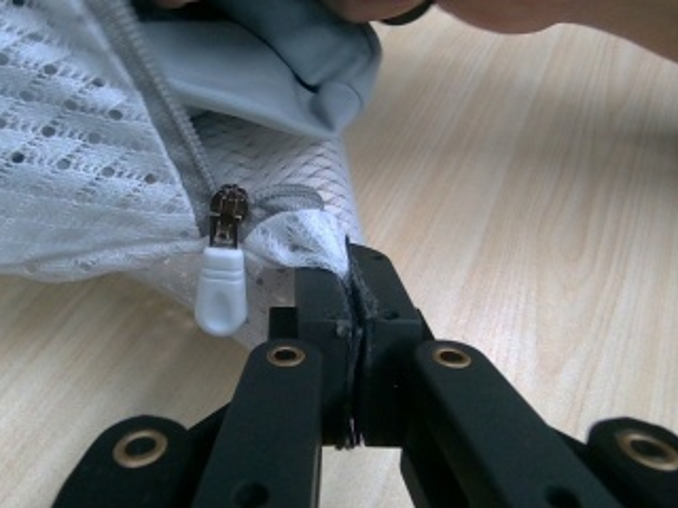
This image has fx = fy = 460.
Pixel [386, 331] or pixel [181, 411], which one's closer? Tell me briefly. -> Looks like pixel [386, 331].
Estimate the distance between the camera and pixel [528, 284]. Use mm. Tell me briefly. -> Maybe 178 mm.
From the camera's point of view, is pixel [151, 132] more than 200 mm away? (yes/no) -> No.
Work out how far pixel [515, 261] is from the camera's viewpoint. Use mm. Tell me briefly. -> Roughly 182 mm from the viewpoint.
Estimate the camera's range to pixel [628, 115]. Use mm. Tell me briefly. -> Close to 251 mm.
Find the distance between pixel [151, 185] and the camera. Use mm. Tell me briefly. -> 85 mm or so.
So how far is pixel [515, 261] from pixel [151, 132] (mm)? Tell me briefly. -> Around 145 mm.
